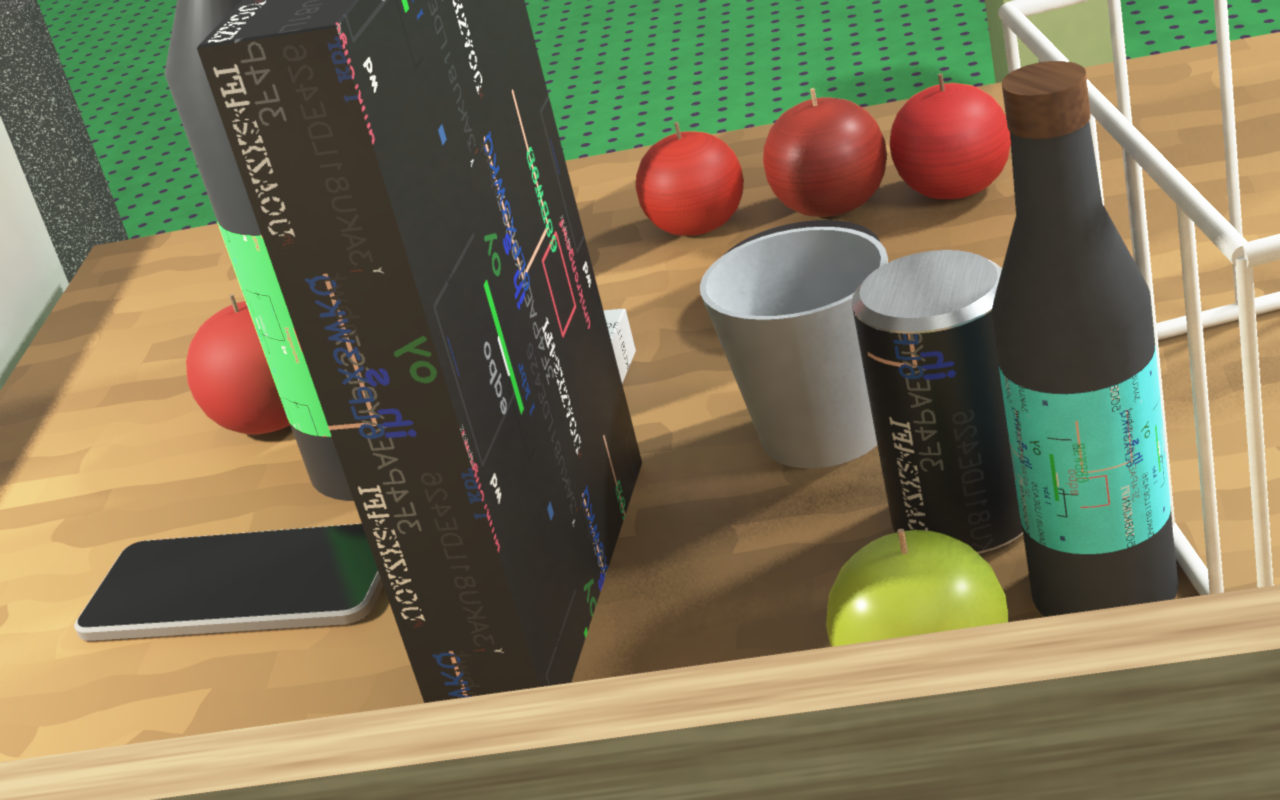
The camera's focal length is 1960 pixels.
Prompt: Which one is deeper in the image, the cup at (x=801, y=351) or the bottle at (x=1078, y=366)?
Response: The cup

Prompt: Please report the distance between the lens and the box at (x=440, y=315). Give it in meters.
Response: 0.728 metres

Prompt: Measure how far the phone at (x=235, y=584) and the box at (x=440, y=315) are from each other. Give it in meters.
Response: 0.282 metres

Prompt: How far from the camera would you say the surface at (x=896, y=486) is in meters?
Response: 0.853 metres

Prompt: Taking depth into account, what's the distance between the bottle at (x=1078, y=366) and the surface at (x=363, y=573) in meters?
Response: 0.372 metres

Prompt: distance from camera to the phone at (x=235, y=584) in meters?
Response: 0.951 metres

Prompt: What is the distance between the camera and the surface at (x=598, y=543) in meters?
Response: 0.896 metres

